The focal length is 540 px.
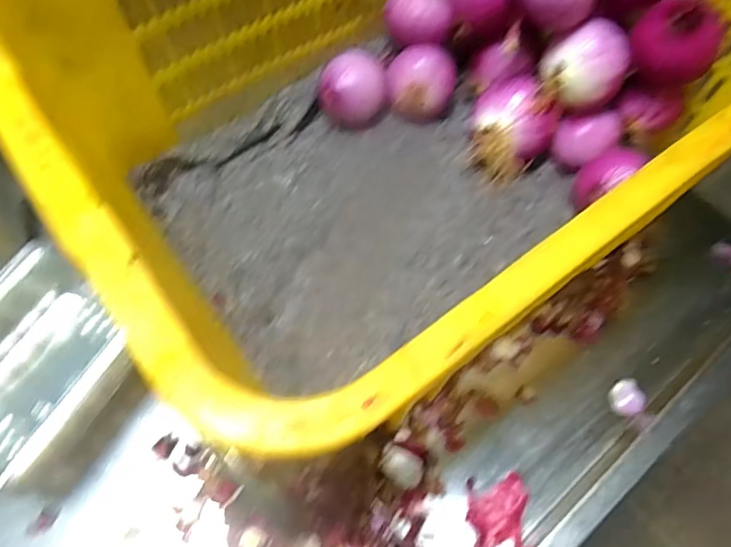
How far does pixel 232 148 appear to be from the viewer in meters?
0.610

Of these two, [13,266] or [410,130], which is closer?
[13,266]

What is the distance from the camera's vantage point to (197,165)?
599 mm

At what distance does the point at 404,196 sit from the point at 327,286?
0.465ft

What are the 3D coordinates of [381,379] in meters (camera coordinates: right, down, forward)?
(0.006, 0.043, 0.216)

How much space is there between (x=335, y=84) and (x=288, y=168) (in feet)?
0.353

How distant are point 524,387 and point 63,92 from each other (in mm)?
493

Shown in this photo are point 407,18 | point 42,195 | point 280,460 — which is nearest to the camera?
point 280,460

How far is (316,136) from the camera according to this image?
2.118 feet

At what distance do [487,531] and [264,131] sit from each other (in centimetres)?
47.1

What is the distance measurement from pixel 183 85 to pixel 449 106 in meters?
0.325

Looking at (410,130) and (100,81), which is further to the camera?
(410,130)

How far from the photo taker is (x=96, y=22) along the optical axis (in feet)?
1.486

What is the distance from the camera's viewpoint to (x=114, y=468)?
473mm

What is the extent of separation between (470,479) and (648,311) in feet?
0.882

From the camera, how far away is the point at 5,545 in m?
0.445

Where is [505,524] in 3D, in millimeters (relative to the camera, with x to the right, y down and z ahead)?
(117, 211, 453)

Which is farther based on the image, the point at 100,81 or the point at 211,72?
the point at 211,72

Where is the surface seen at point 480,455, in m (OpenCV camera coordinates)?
(0.105, 0.167, 0.493)

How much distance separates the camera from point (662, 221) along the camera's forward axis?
592 mm

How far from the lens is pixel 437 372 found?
8.59 inches

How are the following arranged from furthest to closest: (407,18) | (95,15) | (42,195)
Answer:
(407,18)
(95,15)
(42,195)

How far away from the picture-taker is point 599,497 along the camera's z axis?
0.445 metres
